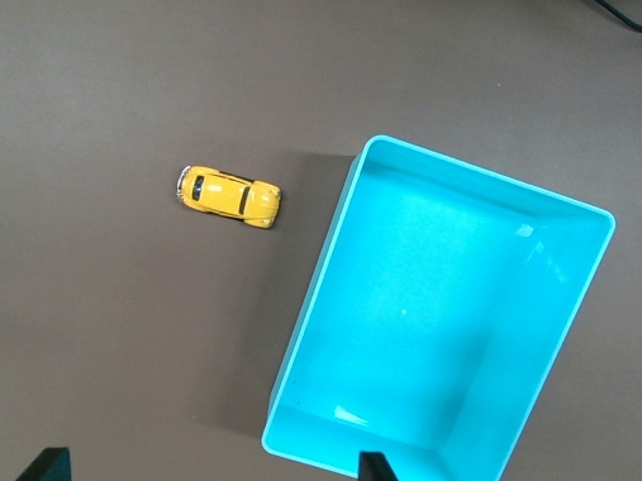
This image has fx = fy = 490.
fingertip distance (the yellow beetle car located at column 207, row 190)	0.381 m.
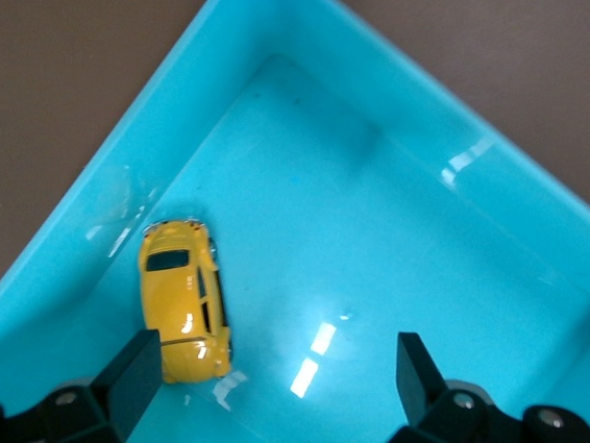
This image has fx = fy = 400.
fingertip distance (the turquoise bin located at column 370, row 213)	0.131 m.
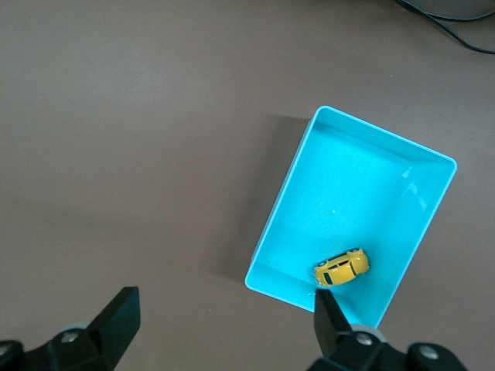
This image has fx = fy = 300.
fingertip distance (the car located at column 336, row 270)	0.436 m.
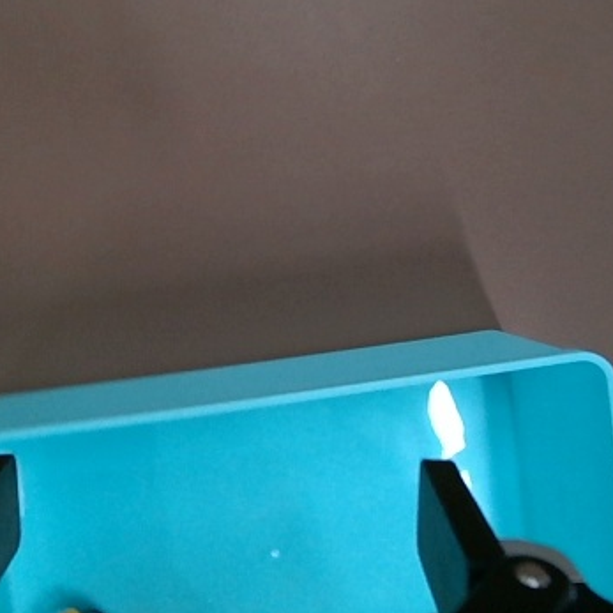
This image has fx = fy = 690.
fingertip distance (the turquoise bin located at column 227, row 506)	0.246 m.
